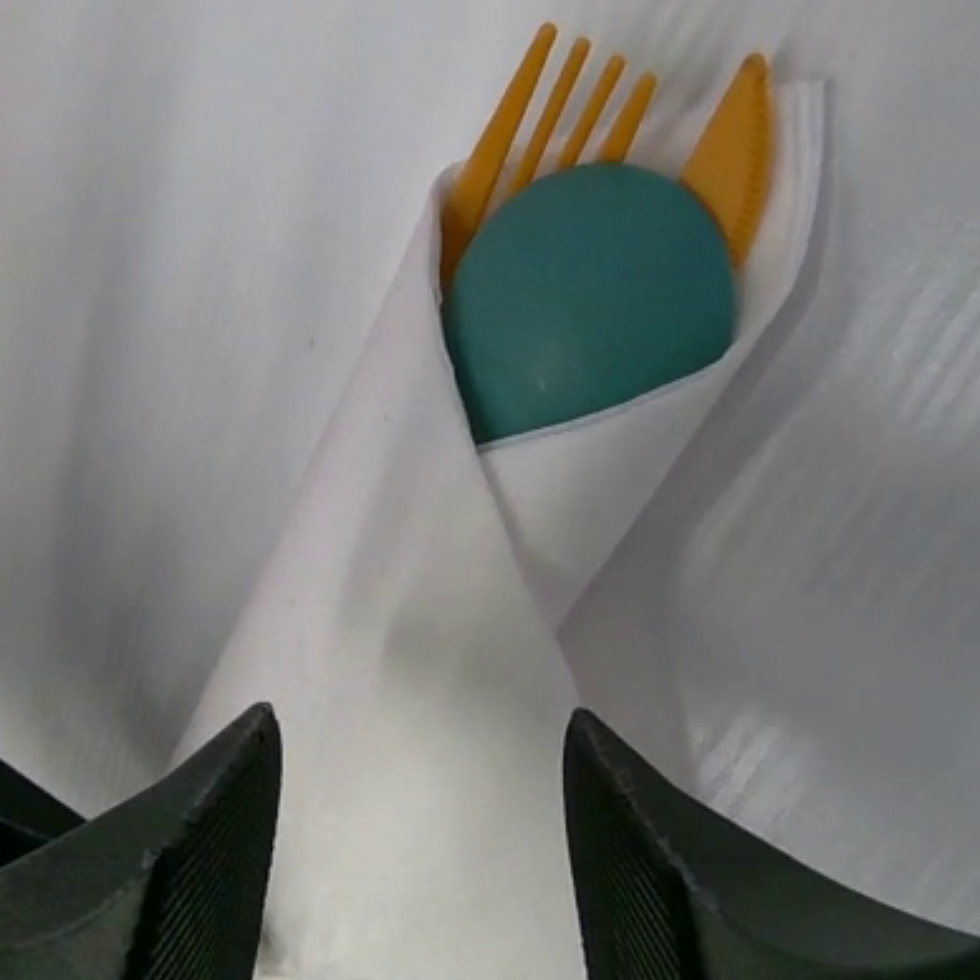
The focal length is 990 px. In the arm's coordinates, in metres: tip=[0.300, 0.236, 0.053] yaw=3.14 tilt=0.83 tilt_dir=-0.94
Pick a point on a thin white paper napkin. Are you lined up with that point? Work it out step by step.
Thin white paper napkin: at (438, 655)
Where the gripper would land if lowered straight down: (529, 667)
Gap right in the image ~ -0.018 m
Gap up in the image ~ 0.000 m
Image right, in the arm's axes = (cos(yaw), sin(yaw)) = (cos(3.14), sin(3.14)) = (-1.000, 0.002)
Image up, in the arm's axes = (-sin(yaw), cos(yaw)) = (-0.002, -1.000)
Move = gap right * image right + gap up * image up = -0.018 * (-1.000, 0.002) + 0.000 * (-0.002, -1.000) = (0.018, 0.000) m
Target = tip + move = (0.300, 0.236) + (0.018, 0.000) = (0.318, 0.236) m
Distance to move = sqrt(0.018**2 + 0.000**2) = 0.018 m
Lined up (within 0.02 m)? 0.018 < 0.02, so yes
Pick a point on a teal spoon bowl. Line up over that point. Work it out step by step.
Teal spoon bowl: at (594, 291)
Where the gripper would land if lowered straight down: (529, 667)
Gap right in the image ~ 0.017 m
Gap up in the image ~ 0.063 m
Image right, in the arm's axes = (cos(yaw), sin(yaw)) = (cos(3.14), sin(3.14)) = (-1.000, 0.002)
Image up, in the arm's axes = (-sin(yaw), cos(yaw)) = (-0.002, -1.000)
Move = gap right * image right + gap up * image up = 0.017 * (-1.000, 0.002) + 0.063 * (-0.002, -1.000) = (-0.017, -0.063) m
Target = tip + move = (0.300, 0.236) + (-0.017, -0.063) = (0.283, 0.173) m
Distance to move = sqrt((-0.017)**2 + (-0.063)**2) = 0.065 m
Lined up already (within 0.02 m)? 0.065 >= 0.02, so no
